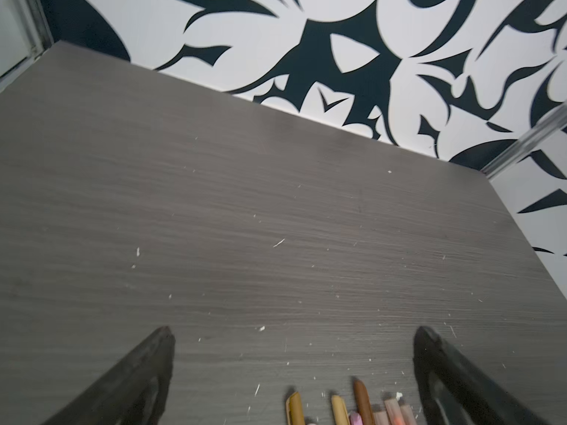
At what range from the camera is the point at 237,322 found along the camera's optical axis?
309mm

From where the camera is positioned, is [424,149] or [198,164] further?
[424,149]

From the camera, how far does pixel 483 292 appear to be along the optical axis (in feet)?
1.55

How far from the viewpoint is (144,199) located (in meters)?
0.36

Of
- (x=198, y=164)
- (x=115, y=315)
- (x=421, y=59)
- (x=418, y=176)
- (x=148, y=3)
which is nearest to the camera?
(x=115, y=315)

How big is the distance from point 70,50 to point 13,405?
0.53m

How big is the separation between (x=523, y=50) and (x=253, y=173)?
654 mm

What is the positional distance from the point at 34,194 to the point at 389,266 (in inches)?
20.34

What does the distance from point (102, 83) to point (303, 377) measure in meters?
0.55

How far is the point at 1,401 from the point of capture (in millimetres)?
223

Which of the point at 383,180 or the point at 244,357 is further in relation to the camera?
the point at 383,180

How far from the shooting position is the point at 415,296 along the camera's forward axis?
0.41 m

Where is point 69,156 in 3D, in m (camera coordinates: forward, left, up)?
(0.356, 0.301, 0.075)

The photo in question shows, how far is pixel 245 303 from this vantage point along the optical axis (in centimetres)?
32.5

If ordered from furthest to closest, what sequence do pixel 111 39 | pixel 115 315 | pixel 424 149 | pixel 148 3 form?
1. pixel 424 149
2. pixel 111 39
3. pixel 148 3
4. pixel 115 315

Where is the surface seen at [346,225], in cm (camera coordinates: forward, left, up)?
(45.2, -11.5, -2.0)

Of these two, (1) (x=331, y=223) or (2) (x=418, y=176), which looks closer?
(1) (x=331, y=223)

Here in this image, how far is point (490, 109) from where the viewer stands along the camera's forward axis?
2.078ft

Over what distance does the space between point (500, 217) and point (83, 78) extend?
97.8cm

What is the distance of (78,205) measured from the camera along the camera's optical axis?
1.065 ft

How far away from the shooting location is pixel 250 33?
1.620 feet

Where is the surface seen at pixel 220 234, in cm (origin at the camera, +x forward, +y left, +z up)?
(36.4, 9.1, -2.8)

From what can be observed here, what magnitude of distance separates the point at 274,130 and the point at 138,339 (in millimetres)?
420
